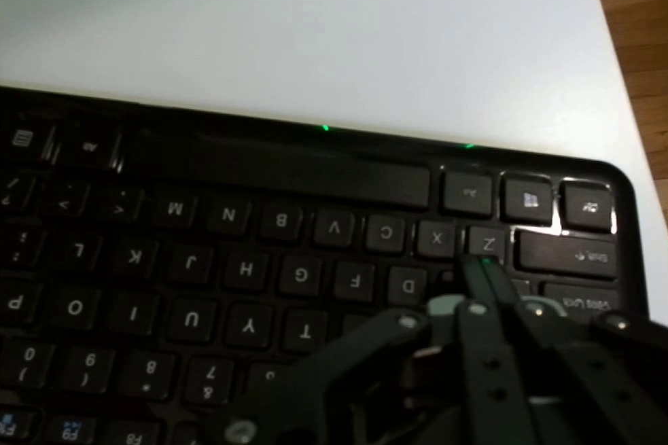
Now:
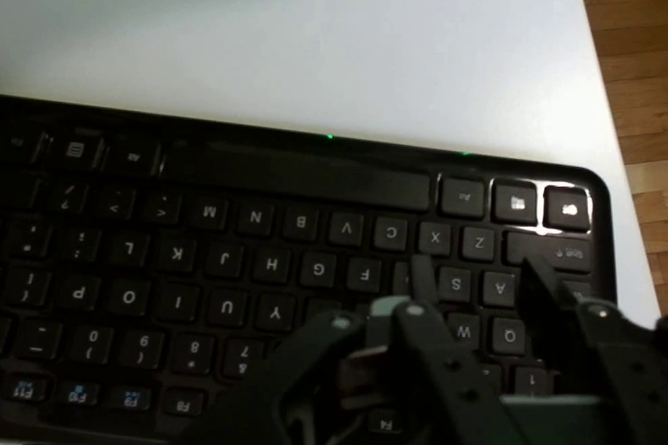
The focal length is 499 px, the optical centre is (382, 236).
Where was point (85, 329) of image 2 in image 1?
[22, 346]
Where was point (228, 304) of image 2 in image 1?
[193, 315]
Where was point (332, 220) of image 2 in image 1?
[317, 218]
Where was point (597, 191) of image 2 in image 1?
[620, 187]
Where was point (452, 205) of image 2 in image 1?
[455, 202]
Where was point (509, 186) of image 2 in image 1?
[520, 181]
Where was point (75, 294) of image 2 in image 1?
[10, 304]
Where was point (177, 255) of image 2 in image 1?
[134, 258]
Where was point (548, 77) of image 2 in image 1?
[560, 65]
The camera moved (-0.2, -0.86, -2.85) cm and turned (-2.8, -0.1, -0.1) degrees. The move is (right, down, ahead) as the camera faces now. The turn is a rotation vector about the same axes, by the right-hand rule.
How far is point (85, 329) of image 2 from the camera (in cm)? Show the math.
In image 1: (22, 346)
Lens distortion: small
With the camera's turn undone = (22, 346) rotated by (2.8, 0.1, 0.1) degrees = (27, 320)
Disparity in x = 27 - 85 = -58 px
Pixels from centre = 27 - 382 = -355 px
Depth = (focal length · move right - pixels from centre · move ahead) / disparity = (499 · (-0.2) - (-355) · (-2.85)) / (-58) = (-99.8 - 1011.75) / (-58) = -1111.55 / (-58) = 19.2 cm
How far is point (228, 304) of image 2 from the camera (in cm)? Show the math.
In image 1: (193, 315)
Lens distortion: small
With the camera's turn undone = (193, 315) rotated by (2.8, 0.1, 0.1) degrees = (195, 290)
Disparity in x = 195 - 228 = -33 px
Pixels from centre = 195 - 382 = -187 px
Depth = (focal length · move right - pixels from centre · move ahead) / disparity = (499 · (-0.2) - (-187) · (-2.85)) / (-33) = (-99.8 - 532.95) / (-33) = -632.75 / (-33) = 19.2 cm
